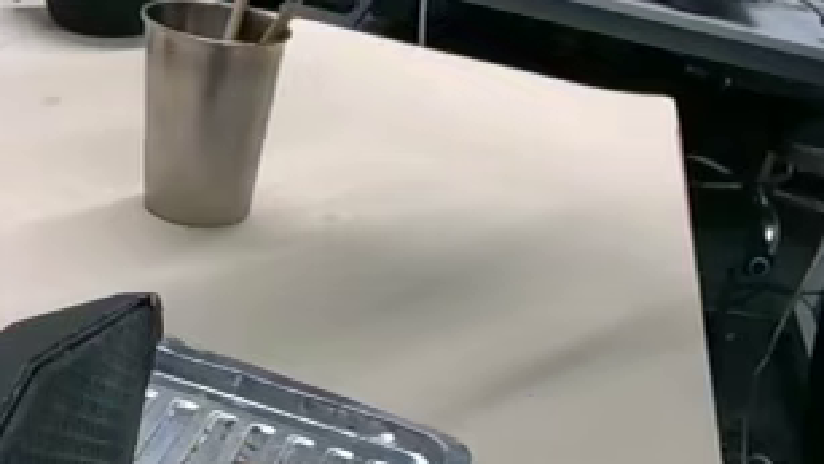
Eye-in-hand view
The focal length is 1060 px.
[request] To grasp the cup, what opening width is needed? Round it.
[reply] 2 inches
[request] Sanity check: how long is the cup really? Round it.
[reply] 4 inches
